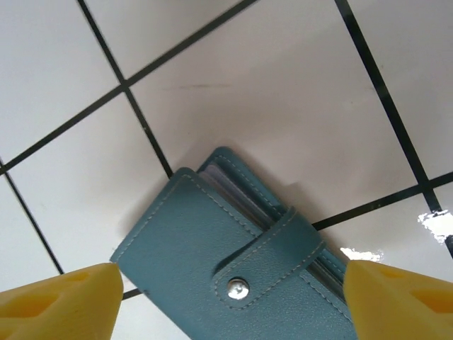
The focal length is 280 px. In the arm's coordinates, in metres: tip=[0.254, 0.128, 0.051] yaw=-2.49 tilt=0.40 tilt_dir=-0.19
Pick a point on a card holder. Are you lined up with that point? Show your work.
Card holder: at (211, 262)
Spot straight below the gripper: (250, 241)
Offset right in the picture ≈ -0.018 m
Offset up in the picture ≈ -0.012 m
Picture right, in the arm's axes = (cos(yaw), sin(yaw)) = (cos(-2.49), sin(-2.49)) = (-0.795, -0.606)
Picture up, in the arm's axes = (-sin(yaw), cos(yaw)) = (0.606, -0.795)
Move = offset right * picture right + offset up * picture up = -0.018 * (-0.795, -0.606) + (-0.012) * (0.606, -0.795) = (0.007, 0.020) m
New position = tip + move = (0.254, 0.128) + (0.007, 0.020) = (0.261, 0.148) m
Length of the move = sqrt(0.007^2 + 0.020^2) = 0.021 m
Lined up (within 0.02 m)? 0.021 >= 0.02, so no
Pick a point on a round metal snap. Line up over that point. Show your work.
Round metal snap: at (236, 287)
Spot straight below the gripper: (250, 241)
Offset right in the picture ≈ -0.006 m
Offset up in the picture ≈ -0.021 m
Picture right, in the arm's axes = (cos(yaw), sin(yaw)) = (cos(-2.49), sin(-2.49)) = (-0.795, -0.606)
Picture up, in the arm's axes = (-sin(yaw), cos(yaw)) = (0.606, -0.795)
Move = offset right * picture right + offset up * picture up = -0.006 * (-0.795, -0.606) + (-0.021) * (0.606, -0.795) = (-0.008, 0.020) m
New position = tip + move = (0.254, 0.128) + (-0.008, 0.020) = (0.246, 0.148) m
Length of the move = sqrt((-0.008)^2 + 0.020^2) = 0.022 m
Lined up already (within 0.02 m)? 0.022 >= 0.02, so no
